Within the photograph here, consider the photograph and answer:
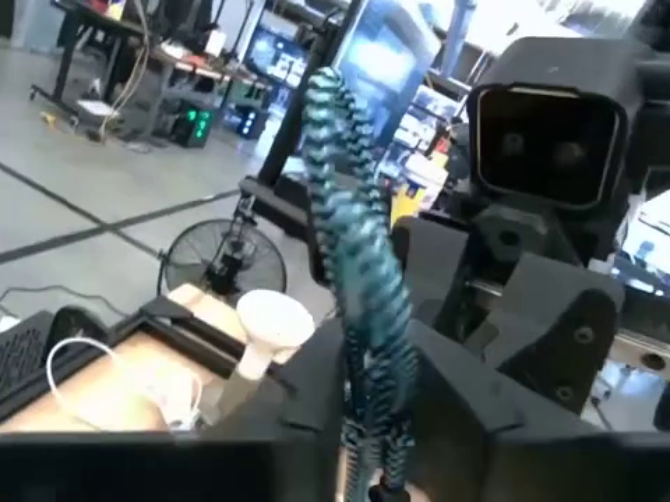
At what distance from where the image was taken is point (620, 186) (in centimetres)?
15.5

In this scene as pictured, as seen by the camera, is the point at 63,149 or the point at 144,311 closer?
the point at 144,311

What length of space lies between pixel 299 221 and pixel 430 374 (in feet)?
3.078

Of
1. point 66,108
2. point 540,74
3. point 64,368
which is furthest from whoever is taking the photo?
point 66,108

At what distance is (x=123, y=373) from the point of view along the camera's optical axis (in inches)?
21.87

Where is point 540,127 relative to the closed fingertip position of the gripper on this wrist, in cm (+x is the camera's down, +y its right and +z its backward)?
(-6.2, 6.1, -4.3)

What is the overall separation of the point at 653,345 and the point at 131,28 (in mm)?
4126

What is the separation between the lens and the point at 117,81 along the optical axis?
11.963 feet

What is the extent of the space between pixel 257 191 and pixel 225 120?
12.074 ft

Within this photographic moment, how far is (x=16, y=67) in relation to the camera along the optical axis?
12.654 ft

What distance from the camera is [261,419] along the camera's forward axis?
60 millimetres

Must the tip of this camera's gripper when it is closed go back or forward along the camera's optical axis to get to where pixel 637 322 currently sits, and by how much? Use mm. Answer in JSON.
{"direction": "forward", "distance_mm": 37}

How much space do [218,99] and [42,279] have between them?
2.912 m

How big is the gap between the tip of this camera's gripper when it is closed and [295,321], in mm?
418

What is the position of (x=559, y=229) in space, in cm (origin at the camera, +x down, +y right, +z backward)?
(-0.8, 8.0, -16.3)

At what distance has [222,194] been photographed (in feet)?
12.267

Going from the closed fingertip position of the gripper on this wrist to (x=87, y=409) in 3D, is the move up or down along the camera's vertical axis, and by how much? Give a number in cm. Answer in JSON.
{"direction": "down", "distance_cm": 15.4}

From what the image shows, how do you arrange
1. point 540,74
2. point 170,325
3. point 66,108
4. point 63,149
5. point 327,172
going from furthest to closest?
point 66,108 → point 63,149 → point 170,325 → point 540,74 → point 327,172

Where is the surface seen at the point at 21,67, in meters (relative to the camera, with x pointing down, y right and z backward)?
(-1.627, -2.780, -3.932)

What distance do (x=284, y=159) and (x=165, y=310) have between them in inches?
17.82

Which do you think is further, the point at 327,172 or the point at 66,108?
the point at 66,108

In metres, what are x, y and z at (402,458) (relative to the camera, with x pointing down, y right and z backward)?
(0.043, 0.014, -0.094)

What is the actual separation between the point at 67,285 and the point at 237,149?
3214 mm

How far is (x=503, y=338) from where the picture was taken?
0.134m

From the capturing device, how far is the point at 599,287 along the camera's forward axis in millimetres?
131

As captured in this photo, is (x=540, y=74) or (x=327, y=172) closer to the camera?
(x=327, y=172)

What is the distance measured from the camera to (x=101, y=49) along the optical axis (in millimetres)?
3590
